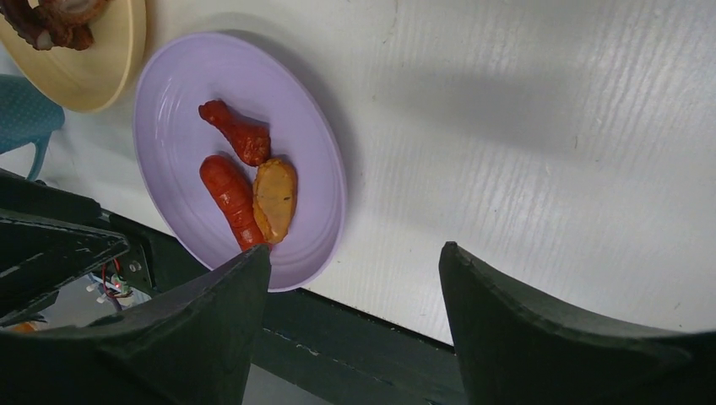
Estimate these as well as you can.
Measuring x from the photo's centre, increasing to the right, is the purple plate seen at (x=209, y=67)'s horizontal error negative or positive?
Negative
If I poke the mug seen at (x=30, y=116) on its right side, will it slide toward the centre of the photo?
No
